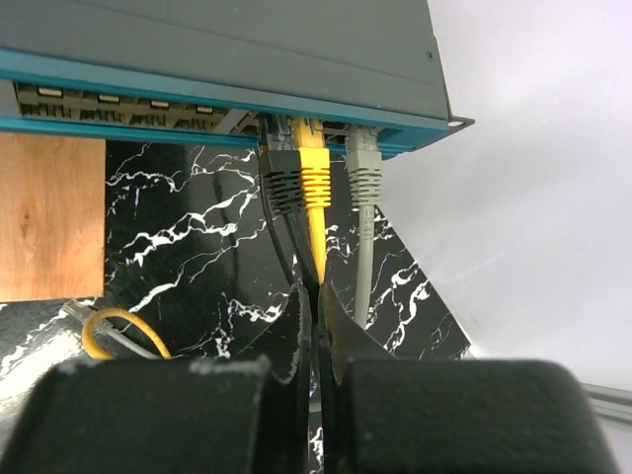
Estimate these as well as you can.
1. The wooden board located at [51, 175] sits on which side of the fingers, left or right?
left
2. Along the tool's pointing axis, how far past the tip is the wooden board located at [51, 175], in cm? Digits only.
18.6
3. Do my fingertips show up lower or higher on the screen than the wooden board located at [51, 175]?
lower
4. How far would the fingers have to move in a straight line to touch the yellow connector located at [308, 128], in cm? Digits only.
6.3
